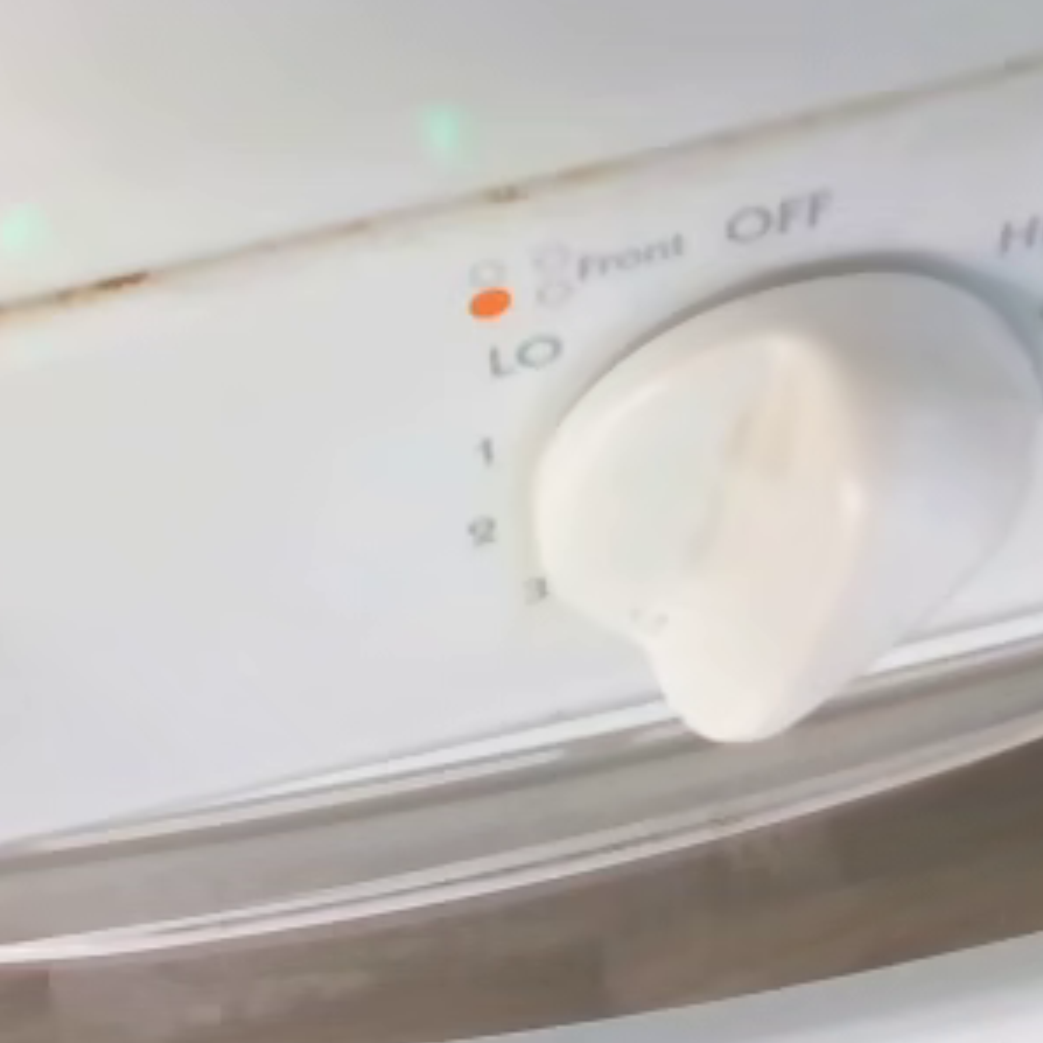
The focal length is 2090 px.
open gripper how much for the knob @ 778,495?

roughly 4.9 centimeters

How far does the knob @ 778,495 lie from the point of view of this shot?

It's roughly 18.8 centimeters from the lens.

